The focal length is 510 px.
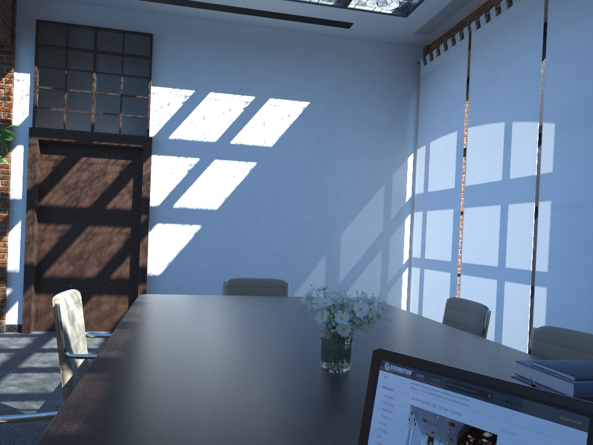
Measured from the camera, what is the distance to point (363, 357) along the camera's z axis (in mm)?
2061

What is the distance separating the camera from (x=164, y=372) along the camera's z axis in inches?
67.9

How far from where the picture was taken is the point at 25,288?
6059 mm

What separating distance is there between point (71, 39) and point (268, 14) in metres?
2.57

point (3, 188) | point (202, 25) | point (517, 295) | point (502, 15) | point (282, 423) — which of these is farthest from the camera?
point (202, 25)

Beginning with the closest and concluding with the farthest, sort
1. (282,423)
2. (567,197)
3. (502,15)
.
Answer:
(282,423) → (567,197) → (502,15)

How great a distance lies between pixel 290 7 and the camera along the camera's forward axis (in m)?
6.09

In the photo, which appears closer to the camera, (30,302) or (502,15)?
(502,15)

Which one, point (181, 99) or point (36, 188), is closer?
point (36, 188)

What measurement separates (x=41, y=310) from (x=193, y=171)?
8.21 ft

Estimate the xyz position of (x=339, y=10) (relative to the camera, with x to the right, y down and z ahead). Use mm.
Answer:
(508, -2775, 6119)

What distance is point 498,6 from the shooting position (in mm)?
5325

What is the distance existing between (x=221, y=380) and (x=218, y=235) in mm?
5051

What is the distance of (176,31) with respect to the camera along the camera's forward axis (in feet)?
21.2

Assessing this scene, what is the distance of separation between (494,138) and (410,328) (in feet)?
10.8

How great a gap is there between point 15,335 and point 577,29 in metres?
6.47

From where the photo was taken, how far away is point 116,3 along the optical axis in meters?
6.20

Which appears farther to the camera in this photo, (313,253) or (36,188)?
(313,253)

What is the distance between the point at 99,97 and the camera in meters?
6.23

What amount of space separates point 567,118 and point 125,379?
4.16 m

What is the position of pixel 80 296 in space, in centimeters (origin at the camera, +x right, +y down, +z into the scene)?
(-128, 31, 303)

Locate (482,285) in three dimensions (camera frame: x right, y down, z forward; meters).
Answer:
(1.96, 0.45, 5.43)

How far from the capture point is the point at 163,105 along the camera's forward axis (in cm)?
644
